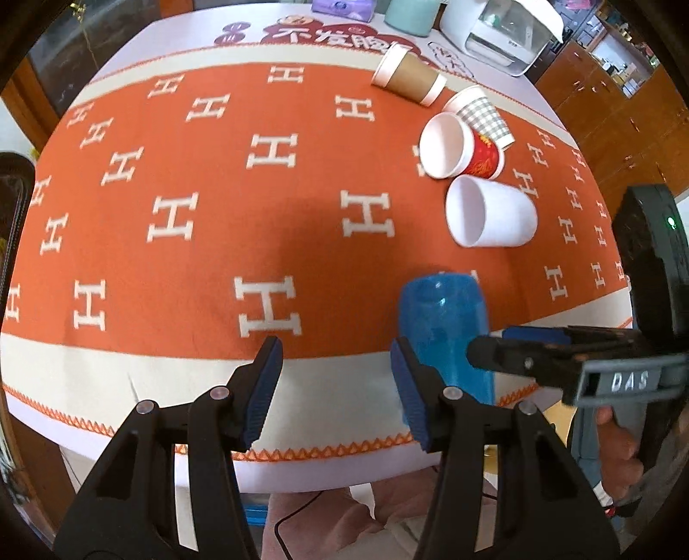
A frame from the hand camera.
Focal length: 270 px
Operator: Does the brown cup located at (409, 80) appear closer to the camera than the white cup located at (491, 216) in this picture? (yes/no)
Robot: No.
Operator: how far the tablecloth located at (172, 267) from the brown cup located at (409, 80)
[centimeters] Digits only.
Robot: 33.9
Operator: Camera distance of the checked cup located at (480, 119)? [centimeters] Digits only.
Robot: 25.0
